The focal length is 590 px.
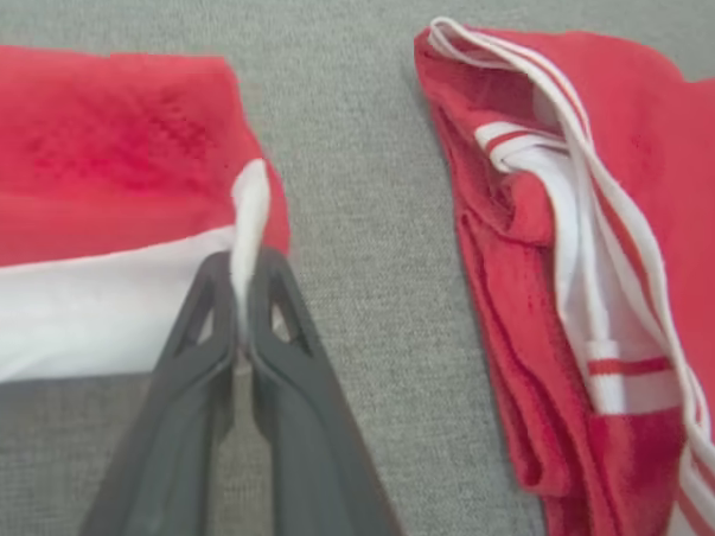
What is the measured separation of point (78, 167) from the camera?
151 mm

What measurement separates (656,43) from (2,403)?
295mm

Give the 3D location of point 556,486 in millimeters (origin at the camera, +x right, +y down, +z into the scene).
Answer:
(44, 49, 141)

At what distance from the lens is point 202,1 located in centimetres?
22.8

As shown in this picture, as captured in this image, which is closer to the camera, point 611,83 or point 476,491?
point 476,491

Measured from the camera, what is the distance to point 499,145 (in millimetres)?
172

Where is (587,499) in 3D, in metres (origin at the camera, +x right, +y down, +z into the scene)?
(0.052, 0.053, 0.144)

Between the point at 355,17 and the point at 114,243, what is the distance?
0.147 meters

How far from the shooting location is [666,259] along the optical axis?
0.157m

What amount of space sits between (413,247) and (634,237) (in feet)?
0.188

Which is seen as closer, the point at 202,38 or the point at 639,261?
the point at 639,261

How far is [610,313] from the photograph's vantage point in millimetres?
153

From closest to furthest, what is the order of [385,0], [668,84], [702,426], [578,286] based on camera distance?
[702,426], [578,286], [668,84], [385,0]

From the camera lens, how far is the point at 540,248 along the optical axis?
17.0 centimetres

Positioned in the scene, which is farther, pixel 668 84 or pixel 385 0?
pixel 385 0

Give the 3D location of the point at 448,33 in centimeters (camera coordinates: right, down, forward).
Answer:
(2.9, -7.5, 19.0)

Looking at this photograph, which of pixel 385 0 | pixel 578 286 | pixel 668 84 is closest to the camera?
pixel 578 286

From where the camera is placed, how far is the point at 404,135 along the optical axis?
0.204m

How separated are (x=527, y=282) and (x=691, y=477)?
0.197 feet

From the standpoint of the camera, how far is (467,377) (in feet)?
0.530

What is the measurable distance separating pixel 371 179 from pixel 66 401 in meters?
0.112

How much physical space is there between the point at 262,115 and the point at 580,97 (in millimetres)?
97

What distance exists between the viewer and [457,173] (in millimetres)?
190
